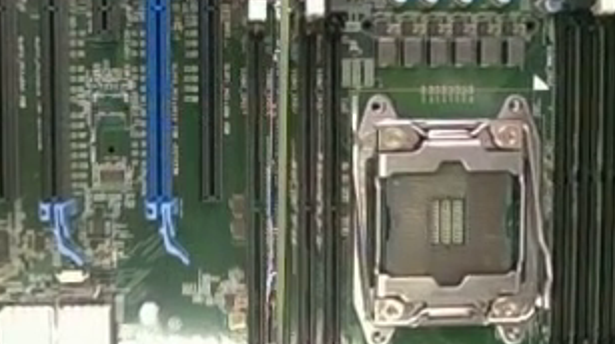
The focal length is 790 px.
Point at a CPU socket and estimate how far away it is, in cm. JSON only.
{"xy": [449, 215], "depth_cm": 31.9}
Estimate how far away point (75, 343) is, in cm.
31.0
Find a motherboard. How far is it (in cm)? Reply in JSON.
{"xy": [243, 111], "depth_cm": 31.7}
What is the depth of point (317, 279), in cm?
31.9
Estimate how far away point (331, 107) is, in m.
0.316
